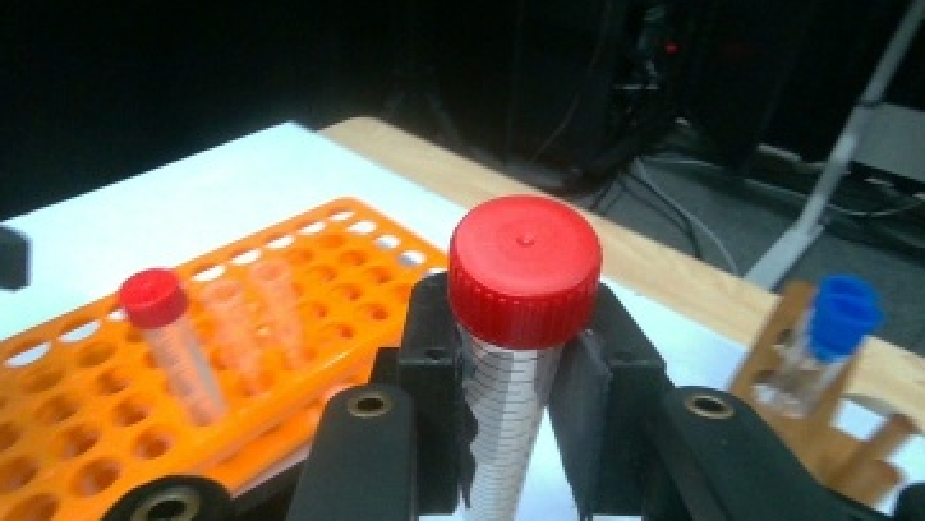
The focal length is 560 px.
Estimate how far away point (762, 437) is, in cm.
6.2
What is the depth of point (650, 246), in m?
0.46
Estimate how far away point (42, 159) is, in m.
0.86
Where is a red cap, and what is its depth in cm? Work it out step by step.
Position in the image: (525, 254)
Opposite edges: (526, 197), (526, 348)
Size in pixels = 348 - 197 = 151 px
Physical size ≈ 1.9 cm
Depth = focal length × physical size / size in pixels = 560 × 1.9 / 151 = 7.0 cm
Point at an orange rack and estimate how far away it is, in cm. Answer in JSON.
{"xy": [54, 425], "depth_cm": 22.7}
